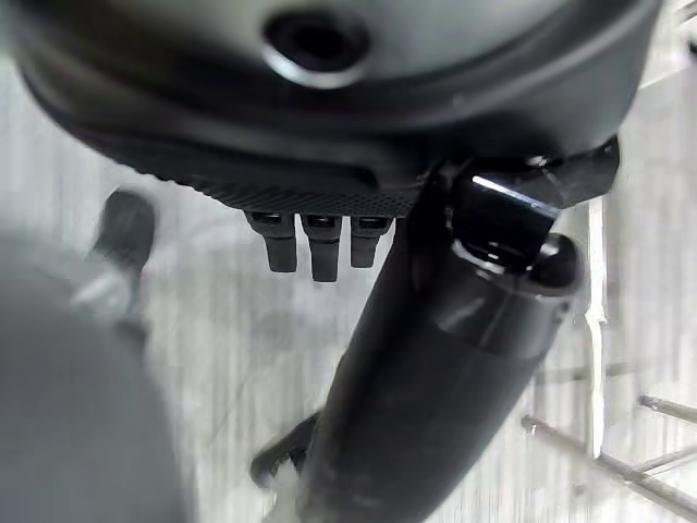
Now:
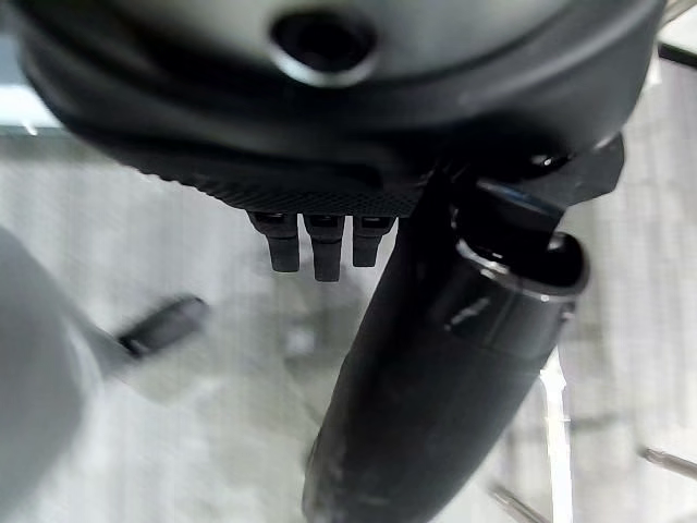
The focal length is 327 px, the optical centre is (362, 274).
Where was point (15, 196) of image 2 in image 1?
hidden
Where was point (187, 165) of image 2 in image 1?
on the gripper
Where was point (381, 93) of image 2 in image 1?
on the gripper
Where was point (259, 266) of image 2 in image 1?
hidden
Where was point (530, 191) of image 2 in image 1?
on the gripper
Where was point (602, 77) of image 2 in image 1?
on the gripper
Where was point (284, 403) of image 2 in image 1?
hidden
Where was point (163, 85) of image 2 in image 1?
on the gripper
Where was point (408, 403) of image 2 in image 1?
on the gripper
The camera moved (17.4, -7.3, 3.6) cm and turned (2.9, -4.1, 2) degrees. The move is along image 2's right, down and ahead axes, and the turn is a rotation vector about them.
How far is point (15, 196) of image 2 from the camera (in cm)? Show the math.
In image 1: hidden, so can't triangulate
Estimated depth: about 49.9 cm
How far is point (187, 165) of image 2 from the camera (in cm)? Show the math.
In image 1: it moves with the camera, so can't triangulate
Estimated depth: about 6.4 cm
